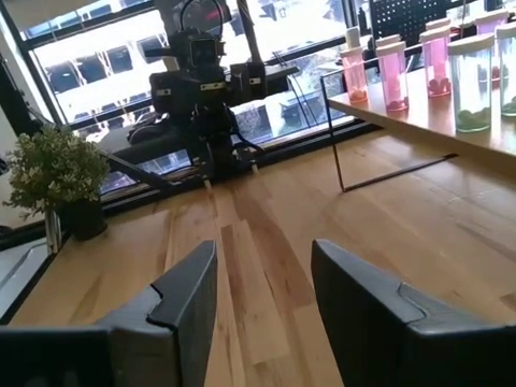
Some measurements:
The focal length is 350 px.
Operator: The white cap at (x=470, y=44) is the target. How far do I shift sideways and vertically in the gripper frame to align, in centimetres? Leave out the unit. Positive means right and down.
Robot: (14.1, -6.8)
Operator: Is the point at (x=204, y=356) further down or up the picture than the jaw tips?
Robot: down
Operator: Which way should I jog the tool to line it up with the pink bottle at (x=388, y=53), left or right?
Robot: right
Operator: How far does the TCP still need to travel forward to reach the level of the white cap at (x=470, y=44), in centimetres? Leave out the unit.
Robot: 15.0
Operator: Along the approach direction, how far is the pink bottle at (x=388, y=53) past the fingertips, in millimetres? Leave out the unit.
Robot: 349
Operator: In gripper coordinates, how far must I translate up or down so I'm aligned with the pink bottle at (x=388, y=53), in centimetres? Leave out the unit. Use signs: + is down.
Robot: -6.7
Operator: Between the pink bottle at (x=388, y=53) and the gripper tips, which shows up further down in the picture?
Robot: the gripper tips
